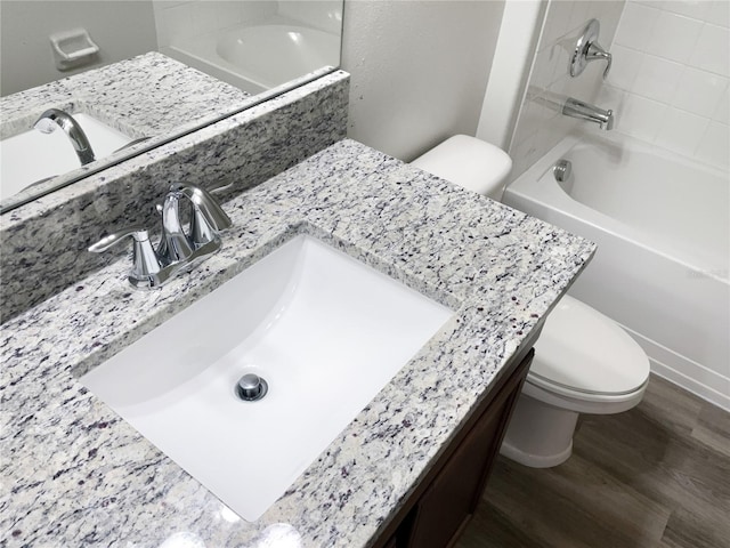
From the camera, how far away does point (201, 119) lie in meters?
1.05

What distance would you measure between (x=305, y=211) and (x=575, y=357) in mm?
872

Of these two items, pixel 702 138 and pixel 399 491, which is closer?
pixel 399 491

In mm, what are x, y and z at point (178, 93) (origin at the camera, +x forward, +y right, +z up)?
(1021, -297, 288)

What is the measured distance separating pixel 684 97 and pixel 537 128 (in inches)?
24.3

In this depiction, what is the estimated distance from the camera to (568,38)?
6.44 feet

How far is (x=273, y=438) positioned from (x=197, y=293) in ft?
0.78

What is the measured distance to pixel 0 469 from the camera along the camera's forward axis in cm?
69

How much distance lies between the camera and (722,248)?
90.6 inches

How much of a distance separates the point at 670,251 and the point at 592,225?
233 millimetres

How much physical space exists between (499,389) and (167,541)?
0.61m

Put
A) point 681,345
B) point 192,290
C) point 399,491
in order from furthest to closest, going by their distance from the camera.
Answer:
1. point 681,345
2. point 192,290
3. point 399,491

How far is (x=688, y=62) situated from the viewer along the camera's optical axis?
224 centimetres

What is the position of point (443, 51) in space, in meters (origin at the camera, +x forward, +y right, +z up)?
(1.60, 0.20, 0.55)

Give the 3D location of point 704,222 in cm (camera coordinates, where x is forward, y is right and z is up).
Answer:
(234, 124, 19)

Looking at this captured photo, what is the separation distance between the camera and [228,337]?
40.0 inches

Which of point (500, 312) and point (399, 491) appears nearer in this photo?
point (399, 491)

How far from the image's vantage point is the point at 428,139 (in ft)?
5.83

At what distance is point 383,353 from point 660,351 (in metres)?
1.39

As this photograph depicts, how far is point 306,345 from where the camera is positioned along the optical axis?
1.04 metres

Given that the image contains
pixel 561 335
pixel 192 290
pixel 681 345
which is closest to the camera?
pixel 192 290

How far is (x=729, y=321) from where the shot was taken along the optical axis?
1.88 metres

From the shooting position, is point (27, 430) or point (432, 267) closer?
point (27, 430)
